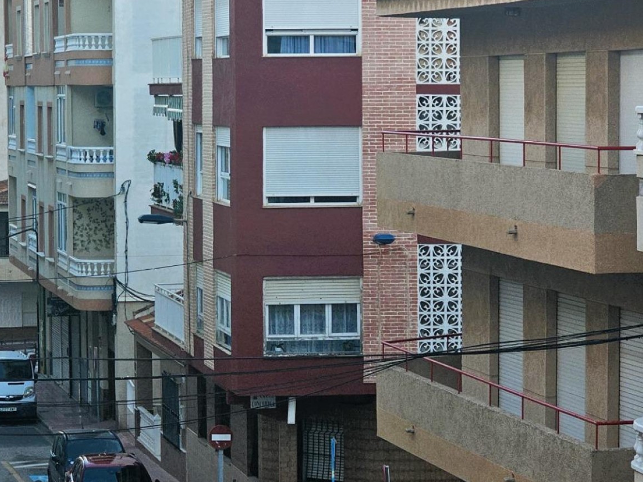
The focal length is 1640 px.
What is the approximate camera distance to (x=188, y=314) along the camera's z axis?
107ft

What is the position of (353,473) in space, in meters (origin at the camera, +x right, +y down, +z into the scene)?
(0.58, 4.17, 29.43)

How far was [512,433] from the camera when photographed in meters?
17.6

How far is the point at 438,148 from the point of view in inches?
1125

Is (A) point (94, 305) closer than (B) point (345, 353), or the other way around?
(B) point (345, 353)

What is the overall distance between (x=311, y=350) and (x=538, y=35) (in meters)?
10.8

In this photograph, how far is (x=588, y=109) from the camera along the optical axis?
17.8 m

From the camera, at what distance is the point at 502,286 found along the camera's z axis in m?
20.5

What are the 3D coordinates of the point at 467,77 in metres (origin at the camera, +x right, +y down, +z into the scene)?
(1.85, -2.08, 20.90)

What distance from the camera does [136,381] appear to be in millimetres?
42422

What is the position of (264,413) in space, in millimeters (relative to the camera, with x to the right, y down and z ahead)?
(-1041, 3122, 29788)

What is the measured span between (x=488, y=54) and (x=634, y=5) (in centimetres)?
375

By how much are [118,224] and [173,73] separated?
8.17 meters

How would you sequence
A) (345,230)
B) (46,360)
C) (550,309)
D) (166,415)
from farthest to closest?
(46,360) → (166,415) → (345,230) → (550,309)

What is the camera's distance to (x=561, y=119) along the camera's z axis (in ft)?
61.3

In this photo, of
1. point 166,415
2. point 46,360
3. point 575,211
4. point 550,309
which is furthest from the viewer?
point 46,360

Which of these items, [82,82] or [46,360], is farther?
[46,360]

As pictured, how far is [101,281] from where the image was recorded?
43.8 meters

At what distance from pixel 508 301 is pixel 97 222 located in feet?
84.9

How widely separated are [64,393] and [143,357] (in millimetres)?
10307

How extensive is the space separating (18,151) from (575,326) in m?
36.7

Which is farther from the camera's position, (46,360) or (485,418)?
(46,360)

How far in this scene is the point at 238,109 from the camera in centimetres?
2836
